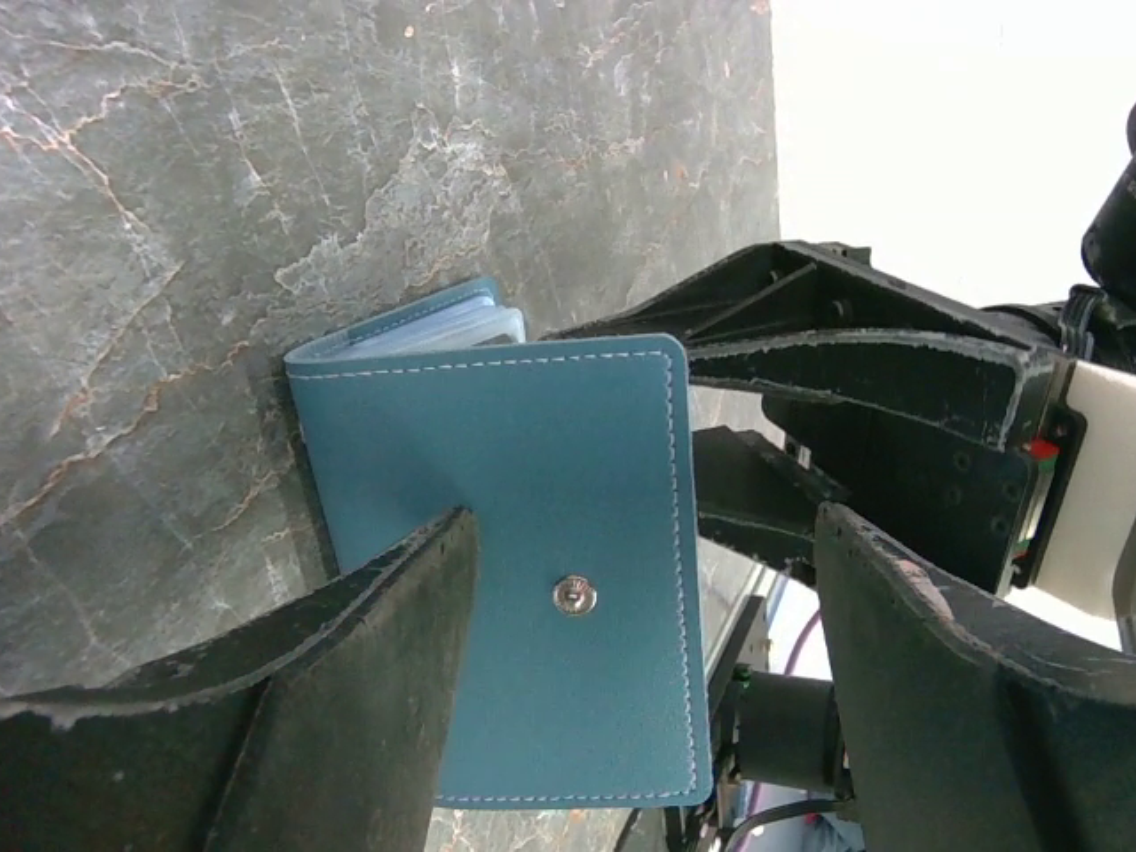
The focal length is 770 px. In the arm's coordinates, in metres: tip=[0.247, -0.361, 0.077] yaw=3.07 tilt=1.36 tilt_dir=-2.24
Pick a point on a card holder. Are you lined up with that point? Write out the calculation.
Card holder: at (533, 433)
Going straight down, the gripper lands at: (358, 519)
Error right in the image ≈ -0.009 m (as if seen from straight overhead; perspective puts the point's pixel right of the landing spot)
Error up in the image ≈ 0.017 m
Image right, in the arm's axes = (cos(yaw), sin(yaw)) = (cos(3.07), sin(3.07)) = (-0.997, 0.072)
Image up, in the arm's axes = (-sin(yaw), cos(yaw)) = (-0.072, -0.997)
Move = error right × image right + error up × image up = -0.009 × (-0.997, 0.072) + 0.017 × (-0.072, -0.997) = (0.008, -0.018) m
Target = tip + move = (0.247, -0.361) + (0.008, -0.018) = (0.255, -0.379) m
Distance to move = √(0.008² + (-0.018)²) = 0.01970 m
Lined up (within 0.02 m)? 0.01970 < 0.02, so yes
